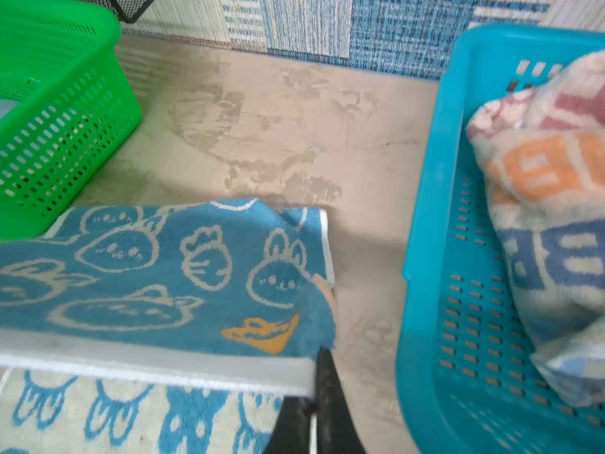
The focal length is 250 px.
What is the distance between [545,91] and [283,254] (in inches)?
8.95

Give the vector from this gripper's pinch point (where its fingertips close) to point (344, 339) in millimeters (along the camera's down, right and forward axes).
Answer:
(33, 30, 105)

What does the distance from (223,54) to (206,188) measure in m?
0.232

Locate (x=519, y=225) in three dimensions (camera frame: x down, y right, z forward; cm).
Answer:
(-0.1, 15.4, 17.4)

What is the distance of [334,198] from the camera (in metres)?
0.256

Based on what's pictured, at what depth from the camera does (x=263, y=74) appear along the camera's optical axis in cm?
35.6

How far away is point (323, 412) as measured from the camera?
6.6 centimetres

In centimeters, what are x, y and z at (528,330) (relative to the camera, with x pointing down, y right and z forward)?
(7.0, 16.3, 17.7)

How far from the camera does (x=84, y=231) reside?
0.248 metres

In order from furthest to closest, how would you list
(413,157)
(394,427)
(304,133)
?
(304,133) > (413,157) > (394,427)

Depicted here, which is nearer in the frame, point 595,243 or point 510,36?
point 595,243

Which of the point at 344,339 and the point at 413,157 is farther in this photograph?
the point at 413,157

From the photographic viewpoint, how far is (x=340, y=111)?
0.310 metres

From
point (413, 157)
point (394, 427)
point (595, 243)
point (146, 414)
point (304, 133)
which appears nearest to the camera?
point (595, 243)

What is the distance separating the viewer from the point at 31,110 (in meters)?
0.210

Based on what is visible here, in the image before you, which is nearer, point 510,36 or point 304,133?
point 510,36

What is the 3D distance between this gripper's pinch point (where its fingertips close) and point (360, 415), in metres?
0.117

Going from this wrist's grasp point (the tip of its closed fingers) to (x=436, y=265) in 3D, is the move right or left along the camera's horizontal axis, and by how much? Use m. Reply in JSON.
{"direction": "right", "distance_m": 0.056}

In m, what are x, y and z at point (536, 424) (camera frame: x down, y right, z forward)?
(0.121, 0.153, 0.161)

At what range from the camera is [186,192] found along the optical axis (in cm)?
28.0

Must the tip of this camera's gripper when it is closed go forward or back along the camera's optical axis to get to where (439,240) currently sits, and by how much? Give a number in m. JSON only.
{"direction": "forward", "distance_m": 0.021}

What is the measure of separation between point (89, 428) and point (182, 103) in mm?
330

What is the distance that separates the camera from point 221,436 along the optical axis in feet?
0.602

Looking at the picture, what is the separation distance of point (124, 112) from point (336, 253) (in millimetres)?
287

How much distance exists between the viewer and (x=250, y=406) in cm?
18.8

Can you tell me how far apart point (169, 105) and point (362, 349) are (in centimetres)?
36.1

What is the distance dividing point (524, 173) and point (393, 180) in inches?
4.29
